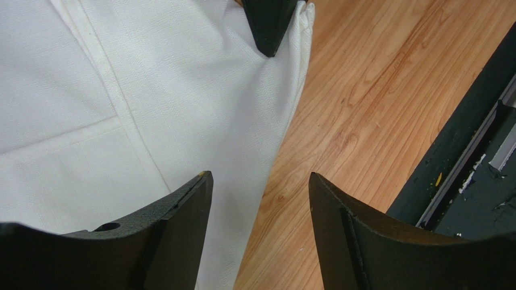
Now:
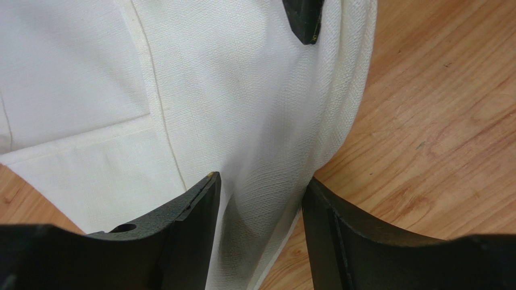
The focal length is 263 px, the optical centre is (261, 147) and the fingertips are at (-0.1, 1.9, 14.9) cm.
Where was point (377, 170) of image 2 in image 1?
[322, 122]
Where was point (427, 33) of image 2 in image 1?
[329, 33]
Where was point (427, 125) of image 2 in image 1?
[343, 88]
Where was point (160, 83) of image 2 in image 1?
[124, 87]
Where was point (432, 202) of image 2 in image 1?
[357, 135]
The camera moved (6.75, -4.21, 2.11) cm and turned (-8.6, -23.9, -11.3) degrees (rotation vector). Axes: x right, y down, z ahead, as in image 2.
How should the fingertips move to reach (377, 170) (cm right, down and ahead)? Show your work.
Match in image 1: (322, 122)
Lens distortion: small
Without the rotation = (322, 122) rotated by (8.6, 23.9, 11.3) degrees = (472, 99)
Disparity in x = 472 − 377 = 95 px
Pixels from centre = 472 − 261 = 211 px
Depth = (focal length × move right − pixels from centre × move ahead) / disparity = (263 × 6.75 − 211 × 2.11) / 95 = (1775.25 − 445.21) / 95 = 1330.04 / 95 = 14.0 cm
Right of the camera = (x − centre x) × depth / focal length = (377 − 261) × 14.0 / 263 = 6.2 cm
Down from the camera = (y − centre y) × depth / focal length = (170 − 147) × 14.0 / 263 = 1.2 cm
From the fingertips = (right, down, depth) − fingertips = (6.2, 1.2, 14.0) − (-0.1, 1.9, 14.9) = (6.3, -0.7, -0.9) cm
Would the fingertips close on that exact spot? no
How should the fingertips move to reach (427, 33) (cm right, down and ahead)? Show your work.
Match in image 1: (329, 33)
Lens distortion: small
Without the rotation = (329, 33) rotated by (8.6, 23.9, 11.3) degrees = (521, -23)
Disparity in x = 521 − 427 = 94 px
Pixels from centre = 521 − 261 = 260 px
Depth = (focal length × move right − pixels from centre × move ahead) / disparity = (263 × 6.75 − 260 × 2.11) / 94 = (1775.25 − 548.6) / 94 = 1226.65 / 94 = 13.0 cm
Right of the camera ≈ 8.3 cm
Down from the camera ≈ -5.8 cm
From the fingertips = (right, down, depth) − fingertips = (8.3, -5.8, 13.0) − (-0.1, 1.9, 14.9) = (8.4, -7.7, -1.9) cm
Would the fingertips close on that exact spot? no
